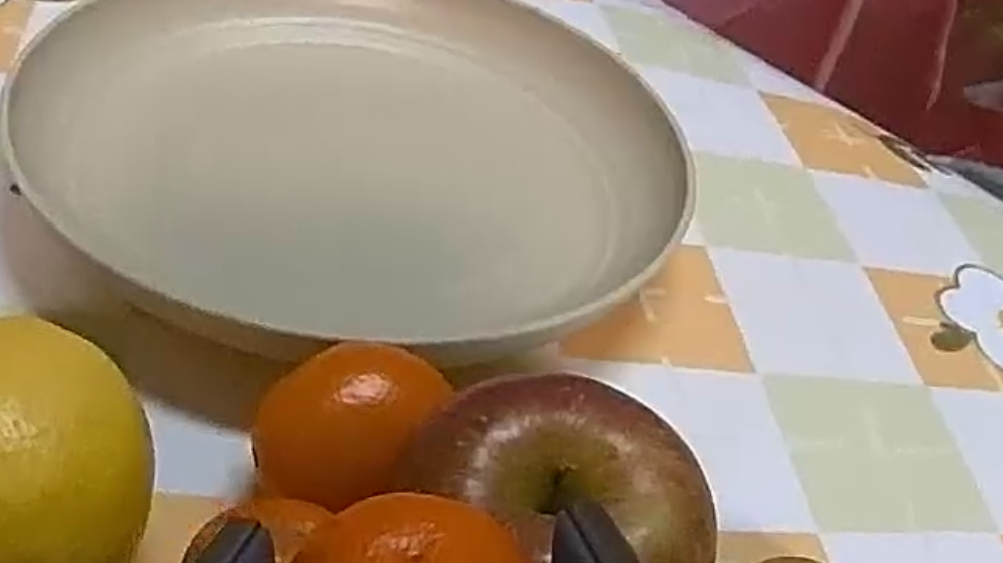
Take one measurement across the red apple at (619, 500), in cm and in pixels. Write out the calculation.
Physical span: about 5.5 cm
Endpoints: (448, 402), (714, 555)
Span in pixels = sqrt((714 - 448)^2 + (555 - 402)^2) = 307 px
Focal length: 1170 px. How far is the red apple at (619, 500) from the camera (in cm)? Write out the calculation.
Depth = focal length * physical span / span in pixels = 1170 * 5.5 / 307 = 21.0 cm
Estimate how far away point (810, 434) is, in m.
0.292
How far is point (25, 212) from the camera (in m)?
0.314
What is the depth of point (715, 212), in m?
0.368
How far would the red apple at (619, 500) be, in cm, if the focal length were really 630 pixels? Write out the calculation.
Depth = focal length * physical span / span in pixels = 630 * 5.5 / 307 = 11.3 cm
